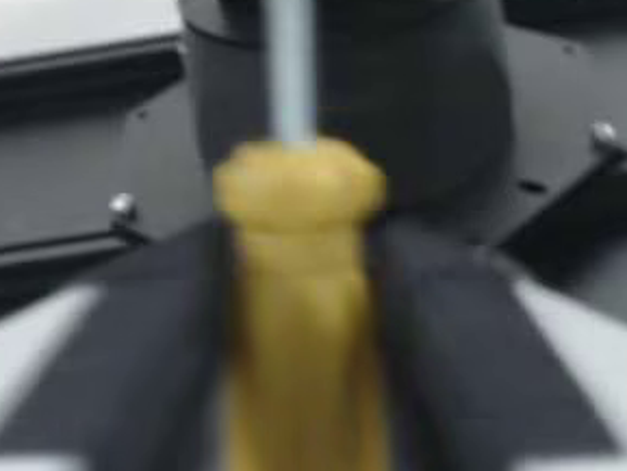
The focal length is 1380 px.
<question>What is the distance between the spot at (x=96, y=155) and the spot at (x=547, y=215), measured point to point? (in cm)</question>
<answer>23.2 cm.</answer>
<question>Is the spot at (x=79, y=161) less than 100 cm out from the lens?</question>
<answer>Yep.</answer>
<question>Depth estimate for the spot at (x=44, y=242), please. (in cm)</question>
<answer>57.0 cm.</answer>
